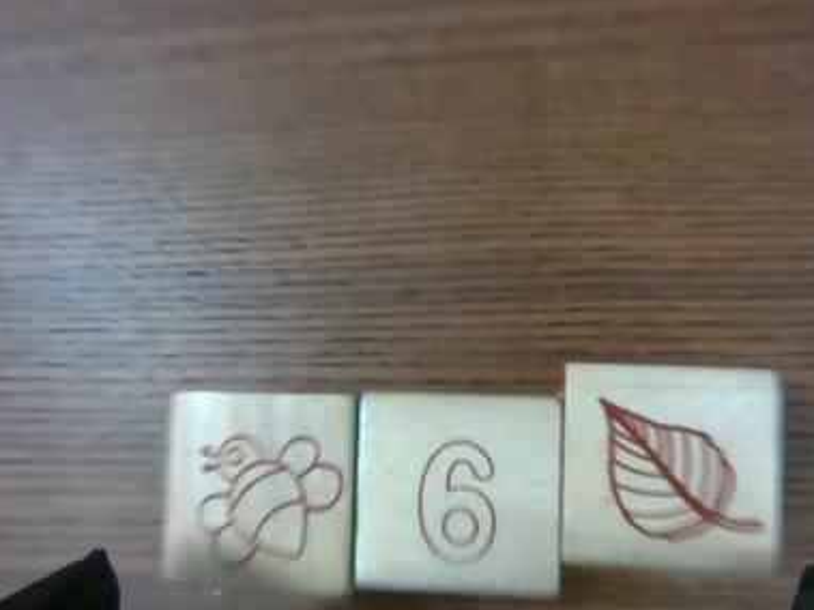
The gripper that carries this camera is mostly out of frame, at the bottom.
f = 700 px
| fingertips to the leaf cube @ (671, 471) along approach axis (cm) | 1.1 |
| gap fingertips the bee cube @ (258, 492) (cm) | 3.4 |
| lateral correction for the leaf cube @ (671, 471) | right |
